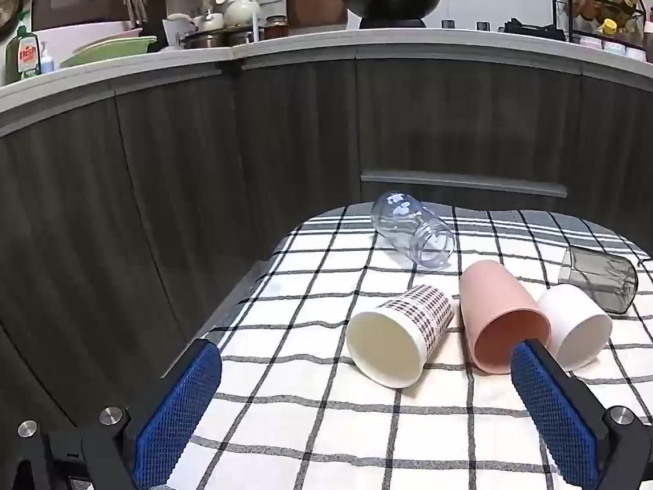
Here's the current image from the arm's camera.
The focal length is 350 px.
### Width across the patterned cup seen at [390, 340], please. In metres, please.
0.063 m

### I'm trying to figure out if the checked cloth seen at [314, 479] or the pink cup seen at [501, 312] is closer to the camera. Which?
the checked cloth

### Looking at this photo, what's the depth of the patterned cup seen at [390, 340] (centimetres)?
26.3 cm

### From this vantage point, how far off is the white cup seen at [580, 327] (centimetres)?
24.9 cm

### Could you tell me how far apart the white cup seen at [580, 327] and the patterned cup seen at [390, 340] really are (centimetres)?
16.3 cm

